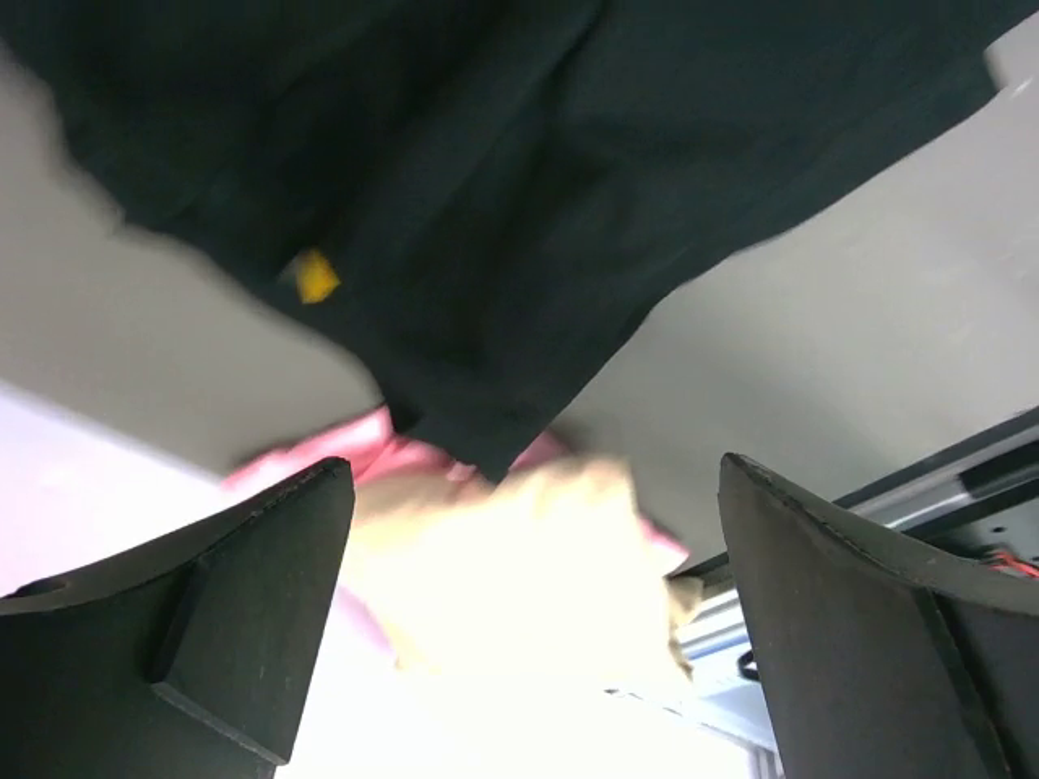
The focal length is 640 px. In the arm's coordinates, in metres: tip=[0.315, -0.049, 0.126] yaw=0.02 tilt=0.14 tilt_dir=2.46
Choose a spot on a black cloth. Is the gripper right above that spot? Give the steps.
Black cloth: at (510, 171)
Spot straight below the gripper: (562, 259)
Offset right in the picture ~ -0.019 m
Offset up in the picture ~ 0.023 m
Picture right, in the arm's axes = (cos(yaw), sin(yaw)) = (cos(0.02), sin(0.02)) = (1.000, 0.020)
Picture up, in the arm's axes = (-sin(yaw), cos(yaw)) = (-0.020, 1.000)
Move = offset right * picture right + offset up * picture up = -0.019 * (1.000, 0.020) + 0.023 * (-0.020, 1.000) = (-0.019, 0.023) m
Target = tip + move = (0.315, -0.049) + (-0.019, 0.023) = (0.296, -0.026) m
Distance to move = sqrt((-0.019)**2 + 0.023**2) = 0.030 m
Lined up (within 0.02 m)? 0.030 >= 0.02, so no
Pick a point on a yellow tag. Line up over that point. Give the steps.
Yellow tag: at (315, 276)
Spot straight below the gripper: (562, 259)
Offset right in the picture ~ -0.091 m
Offset up in the picture ~ -0.016 m
Picture right, in the arm's axes = (cos(yaw), sin(yaw)) = (cos(0.02), sin(0.02)) = (1.000, 0.020)
Picture up, in the arm's axes = (-sin(yaw), cos(yaw)) = (-0.020, 1.000)
Move = offset right * picture right + offset up * picture up = -0.091 * (1.000, 0.020) + (-0.016) * (-0.020, 1.000) = (-0.091, -0.018) m
Target = tip + move = (0.315, -0.049) + (-0.091, -0.018) = (0.224, -0.067) m
Distance to move = sqrt((-0.091)**2 + (-0.018)**2) = 0.093 m
Already lined up (within 0.02 m)? 0.093 >= 0.02, so no
